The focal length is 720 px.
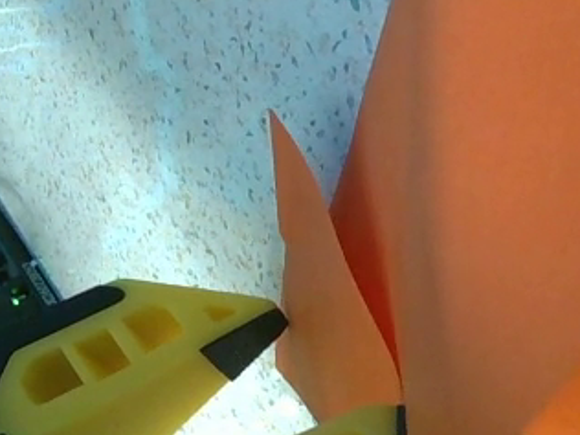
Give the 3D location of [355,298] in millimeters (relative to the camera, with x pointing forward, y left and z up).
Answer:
(148, -14, -16)

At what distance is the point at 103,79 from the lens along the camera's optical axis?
0.895 ft

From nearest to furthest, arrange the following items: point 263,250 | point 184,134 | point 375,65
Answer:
point 375,65
point 263,250
point 184,134

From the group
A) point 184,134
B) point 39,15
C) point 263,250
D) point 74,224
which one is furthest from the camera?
point 74,224

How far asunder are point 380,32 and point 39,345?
9.7 cm

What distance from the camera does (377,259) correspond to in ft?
0.464

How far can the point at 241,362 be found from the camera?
0.183 meters

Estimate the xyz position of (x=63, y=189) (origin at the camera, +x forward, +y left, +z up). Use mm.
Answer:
(368, 108, 14)

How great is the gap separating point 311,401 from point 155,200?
106mm

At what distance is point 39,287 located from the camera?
463 millimetres

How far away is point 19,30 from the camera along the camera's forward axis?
1.140 feet

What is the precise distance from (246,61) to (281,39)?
1.8 centimetres

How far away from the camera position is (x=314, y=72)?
0.157 metres

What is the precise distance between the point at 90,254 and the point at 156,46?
16.2 centimetres

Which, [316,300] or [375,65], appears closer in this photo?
[375,65]

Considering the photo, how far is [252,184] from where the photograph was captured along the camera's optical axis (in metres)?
0.198

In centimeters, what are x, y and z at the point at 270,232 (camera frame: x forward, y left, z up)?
(19.8, 0.5, -0.4)

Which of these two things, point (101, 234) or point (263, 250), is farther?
point (101, 234)

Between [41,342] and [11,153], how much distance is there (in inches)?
12.07

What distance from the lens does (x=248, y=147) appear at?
193mm

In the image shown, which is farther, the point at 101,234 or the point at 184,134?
the point at 101,234

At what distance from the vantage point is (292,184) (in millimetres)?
169

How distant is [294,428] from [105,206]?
0.461 feet
